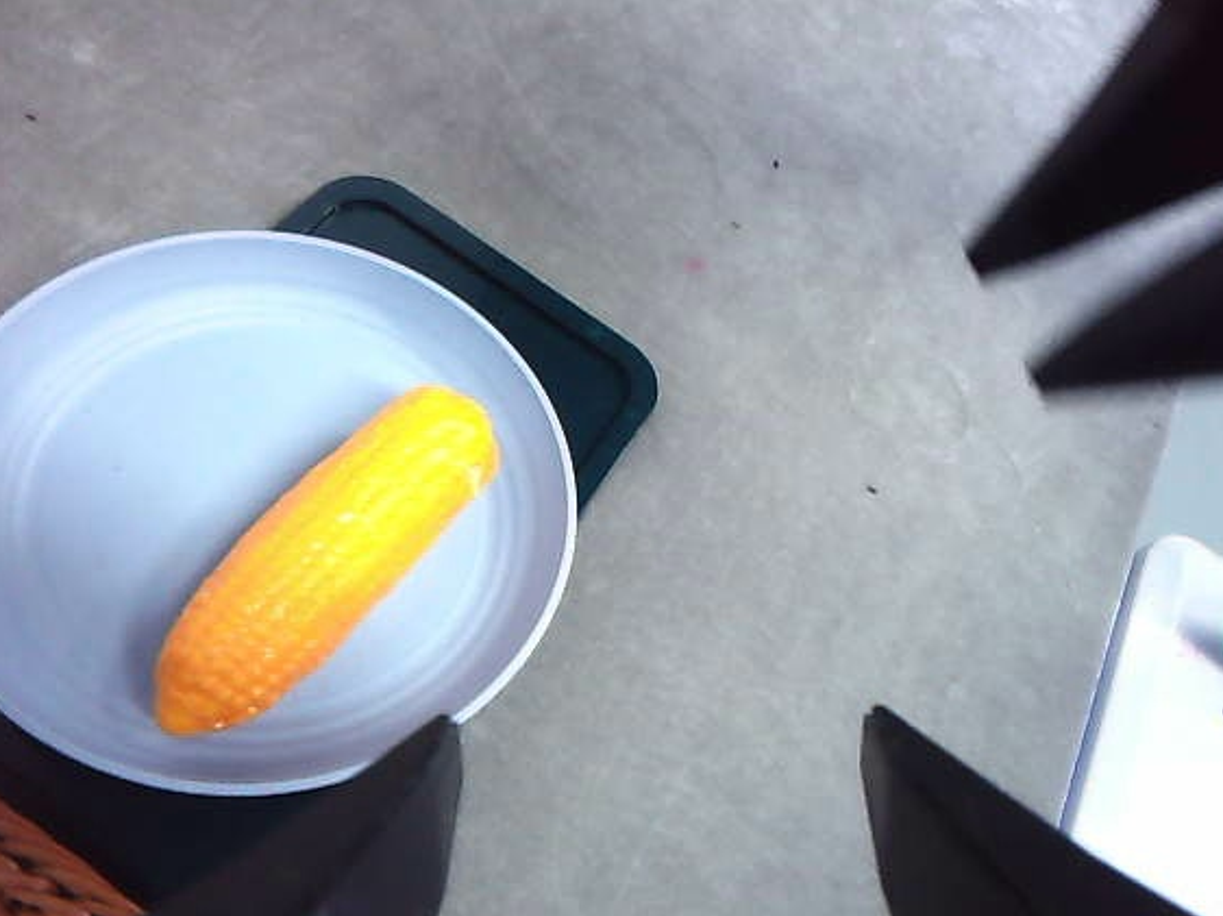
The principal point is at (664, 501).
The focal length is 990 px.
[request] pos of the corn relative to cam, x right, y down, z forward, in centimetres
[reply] (-10.1, 0.8, 31.8)
